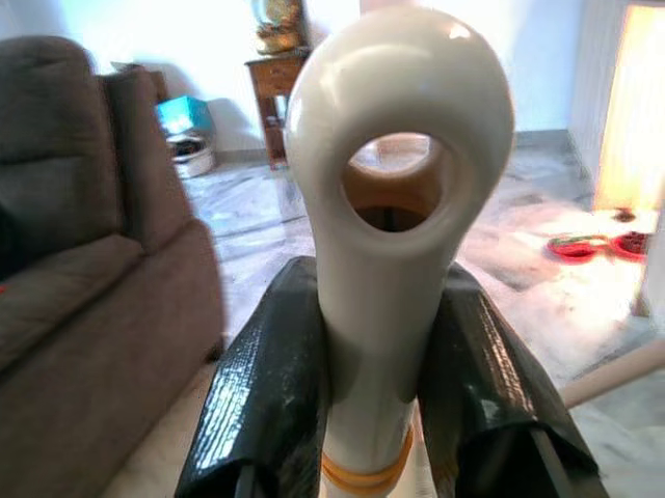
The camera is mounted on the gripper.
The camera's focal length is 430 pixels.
Which is the more faraway one, the spot at pixel <389, 259> or the point at <32, 284>?
Answer: The point at <32, 284>
Which of these two is further from the camera: the point at <30, 188>, the point at <382, 65>?
Answer: The point at <30, 188>
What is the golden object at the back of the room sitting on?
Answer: It is sitting on a small wooden table or stand.
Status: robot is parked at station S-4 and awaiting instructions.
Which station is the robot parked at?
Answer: The robot is parked at station S-4.
Which is more close to camera, the point at <337, 478> or the point at <430, 350>?
Answer: The point at <430, 350>
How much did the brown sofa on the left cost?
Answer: I can't tell the sofa's price from a photo.
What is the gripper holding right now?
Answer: It's holding a glossy cream-coloured handle-like object with a rounded end and a hole through it.
